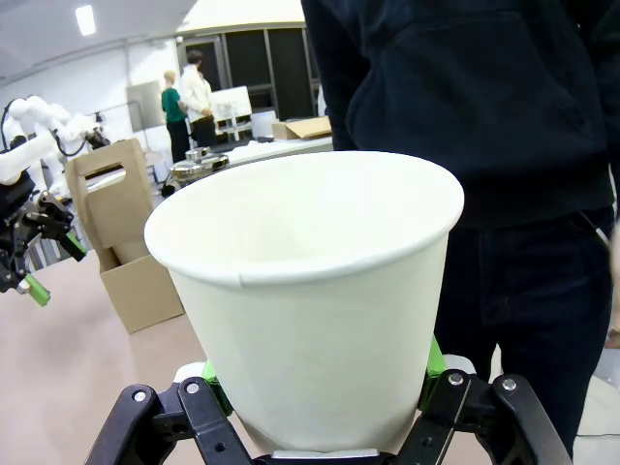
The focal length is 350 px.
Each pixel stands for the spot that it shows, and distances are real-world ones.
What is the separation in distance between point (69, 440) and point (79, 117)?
211.3 centimetres

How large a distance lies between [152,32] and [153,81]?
915mm

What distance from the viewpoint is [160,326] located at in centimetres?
41.2

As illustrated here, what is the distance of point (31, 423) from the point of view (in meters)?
0.255

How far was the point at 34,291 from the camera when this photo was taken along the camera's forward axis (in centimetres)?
30.1

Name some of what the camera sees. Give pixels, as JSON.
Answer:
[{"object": "cup", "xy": [315, 291]}]

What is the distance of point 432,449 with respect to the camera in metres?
0.073

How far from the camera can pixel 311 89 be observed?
7115 mm

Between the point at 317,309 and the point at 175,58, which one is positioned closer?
the point at 317,309

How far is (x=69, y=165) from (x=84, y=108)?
613.0cm

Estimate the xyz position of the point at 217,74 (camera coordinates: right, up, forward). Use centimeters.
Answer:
(-173.0, 312.2, 598.2)

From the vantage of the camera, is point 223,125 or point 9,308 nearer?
point 9,308

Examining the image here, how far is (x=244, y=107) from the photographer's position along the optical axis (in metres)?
5.019

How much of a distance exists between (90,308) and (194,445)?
0.335 meters

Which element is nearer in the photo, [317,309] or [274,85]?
[317,309]

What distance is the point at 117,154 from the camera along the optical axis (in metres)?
0.415

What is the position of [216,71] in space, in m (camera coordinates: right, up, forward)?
(-1.746, 3.172, 5.952)

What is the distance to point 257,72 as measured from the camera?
6365 millimetres
